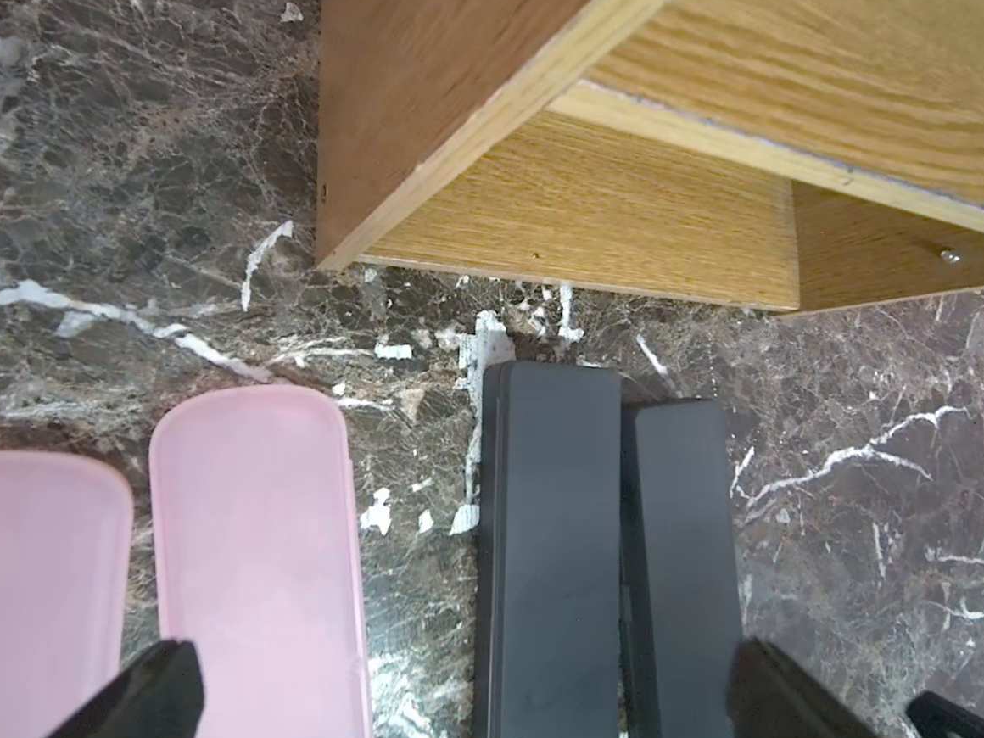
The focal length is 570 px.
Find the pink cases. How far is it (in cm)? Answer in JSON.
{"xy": [266, 545], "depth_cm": 21.9}
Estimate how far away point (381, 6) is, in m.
0.183
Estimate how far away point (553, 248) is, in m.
0.287
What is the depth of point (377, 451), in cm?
26.1
